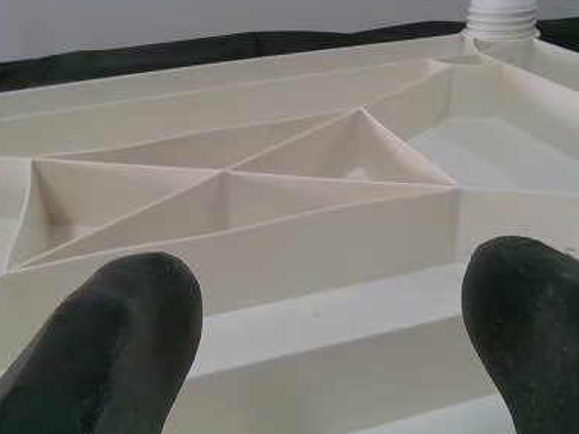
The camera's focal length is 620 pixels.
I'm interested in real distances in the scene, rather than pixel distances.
(1) What's the distance between point column 171, row 180 and point column 229, row 277? Answer in a sentence.
Solution: The direct distance between point column 171, row 180 and point column 229, row 277 works out to 6.6 cm.
(2) What is the depth value of point column 419, row 404? Tell me briefly.
Solution: The depth of point column 419, row 404 is 16.8 cm.
(3) Distance of point column 390, row 392 from the lens? Answer in a sentence.
Solution: Along the camera's viewing axis, point column 390, row 392 is 16.7 cm out.
(4) Depth estimate for point column 494, row 271, please. Answer in a sentence.
Solution: Point column 494, row 271 lies at roughly 9.2 cm from the camera.
(5) distance from camera to point column 325, row 277? Tell me briefly.
Solution: Point column 325, row 277 sits 23.4 cm from the camera.
